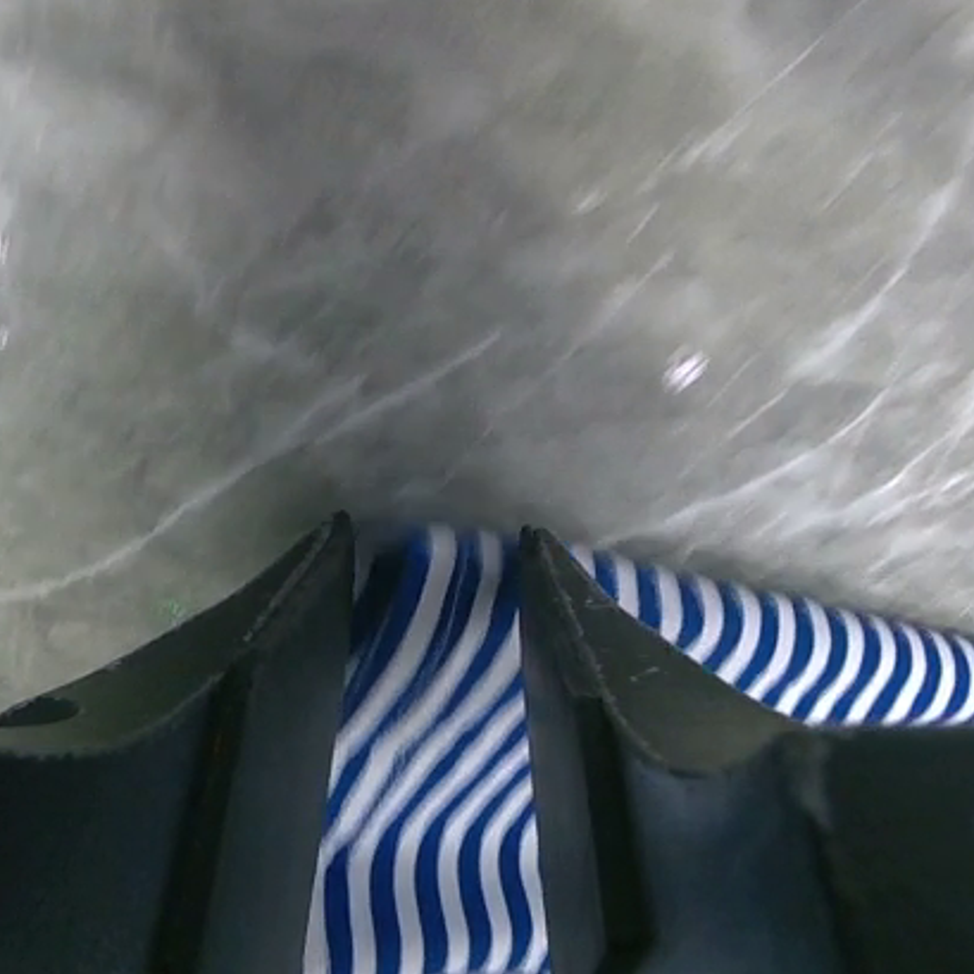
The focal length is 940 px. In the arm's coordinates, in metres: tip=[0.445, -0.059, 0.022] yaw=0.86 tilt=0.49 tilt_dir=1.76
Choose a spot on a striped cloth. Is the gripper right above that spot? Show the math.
Striped cloth: pixel (427, 760)
Spot straight below the gripper: (424, 525)
Offset right in the picture ≈ -0.003 m
Offset up in the picture ≈ -0.047 m
Picture right, in the arm's axes = (cos(yaw), sin(yaw)) = (cos(0.86), sin(0.86)) = (0.652, 0.758)
Picture up, in the arm's axes = (-sin(yaw), cos(yaw)) = (-0.758, 0.652)
Move = offset right × picture right + offset up × picture up = -0.003 × (0.652, 0.758) + (-0.047) × (-0.758, 0.652) = (0.034, -0.033) m
Goal = tip + move = (0.445, -0.059) + (0.034, -0.033) = (0.479, -0.092) m
Distance to move = √(0.034² + (-0.033)²) = 0.047 m
Lined up (within 0.02 m)? 0.047 ≥ 0.02, so no
